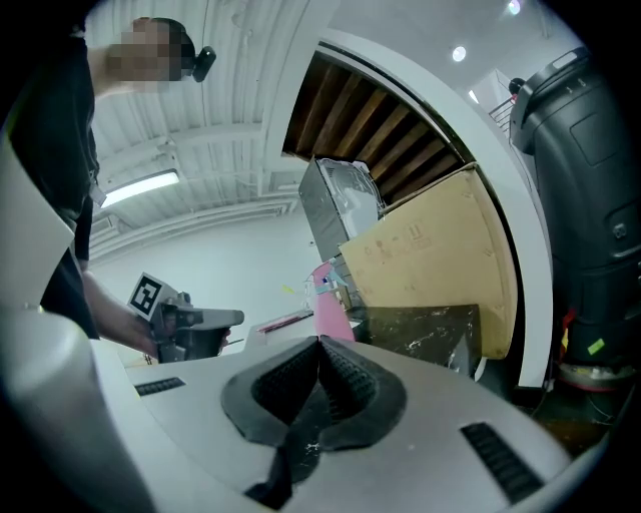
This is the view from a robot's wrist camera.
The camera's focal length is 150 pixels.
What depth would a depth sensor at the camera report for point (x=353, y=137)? 1.49 metres
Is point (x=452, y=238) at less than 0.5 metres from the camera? yes
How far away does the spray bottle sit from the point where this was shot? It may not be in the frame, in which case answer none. 0.33 metres
